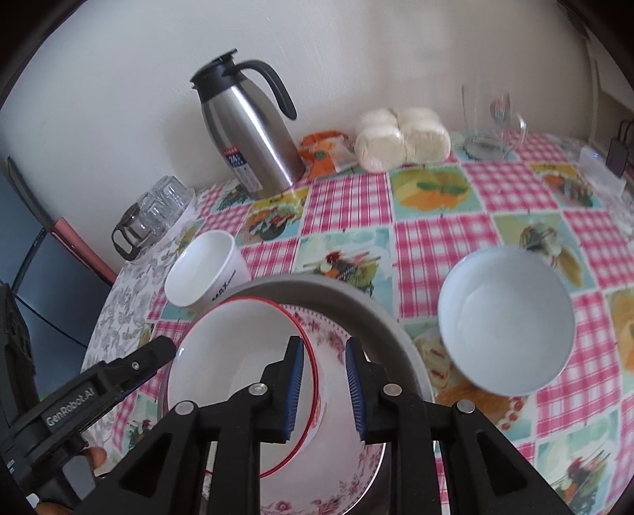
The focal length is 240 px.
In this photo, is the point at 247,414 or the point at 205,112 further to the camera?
the point at 205,112

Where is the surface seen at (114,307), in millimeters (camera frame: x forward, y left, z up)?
(450, 528, -72)

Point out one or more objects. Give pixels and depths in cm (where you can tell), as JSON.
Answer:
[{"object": "red-rimmed white bowl", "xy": [237, 349], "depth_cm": 16.6}, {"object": "pale blue bowl", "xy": [507, 321], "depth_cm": 15.1}, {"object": "orange packet", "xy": [321, 153], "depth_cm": 36.2}, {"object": "glass mug", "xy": [491, 123]}]

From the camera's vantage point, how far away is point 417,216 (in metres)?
0.272

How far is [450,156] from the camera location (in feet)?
1.053

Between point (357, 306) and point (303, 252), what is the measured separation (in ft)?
0.506

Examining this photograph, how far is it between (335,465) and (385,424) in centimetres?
10.6

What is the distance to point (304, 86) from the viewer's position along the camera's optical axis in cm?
37.4

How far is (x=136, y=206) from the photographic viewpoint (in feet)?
1.573

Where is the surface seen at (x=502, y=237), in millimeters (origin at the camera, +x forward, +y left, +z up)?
(213, -200, 46)

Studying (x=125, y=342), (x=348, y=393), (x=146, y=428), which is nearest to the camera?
(x=348, y=393)

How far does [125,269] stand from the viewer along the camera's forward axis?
54.3 centimetres

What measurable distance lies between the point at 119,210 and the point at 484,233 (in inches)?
45.32

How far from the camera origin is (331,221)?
1.041 feet

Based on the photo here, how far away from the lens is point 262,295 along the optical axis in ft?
0.676

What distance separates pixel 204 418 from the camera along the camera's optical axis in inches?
2.59

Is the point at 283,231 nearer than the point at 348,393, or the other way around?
the point at 348,393
